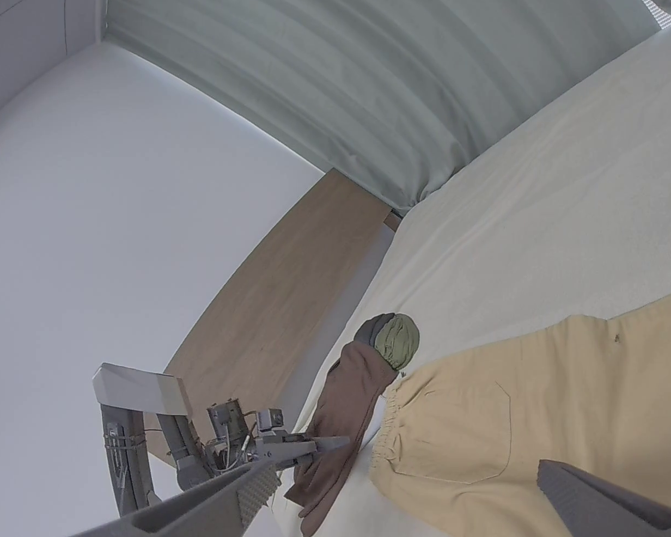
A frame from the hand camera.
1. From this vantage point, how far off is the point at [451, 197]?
About 102.1 cm.
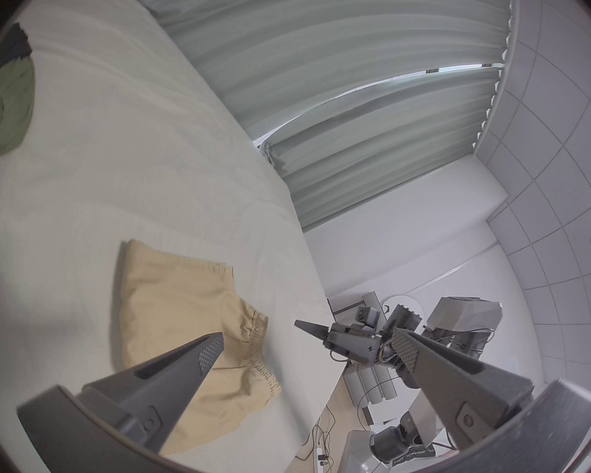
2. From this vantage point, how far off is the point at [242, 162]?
About 77.3 cm.
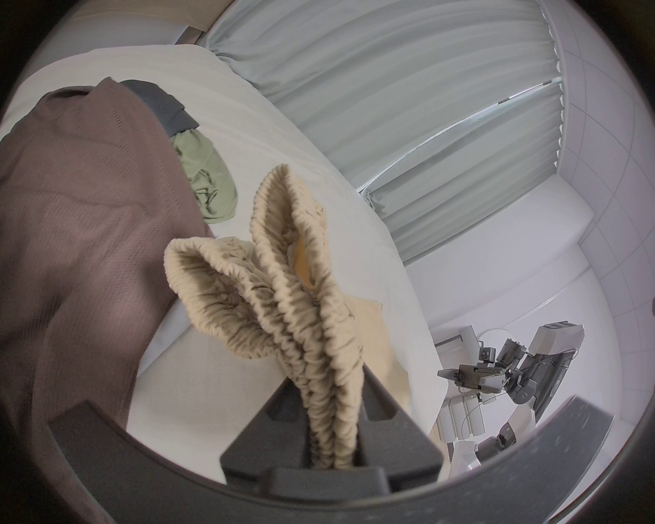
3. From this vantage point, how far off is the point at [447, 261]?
About 192.2 cm.
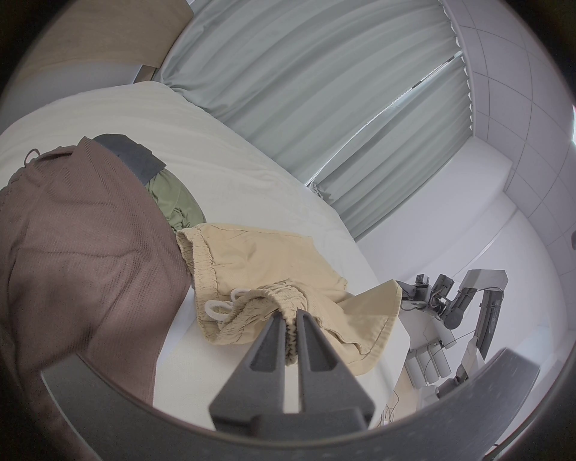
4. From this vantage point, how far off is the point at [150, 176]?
About 18.4 cm.
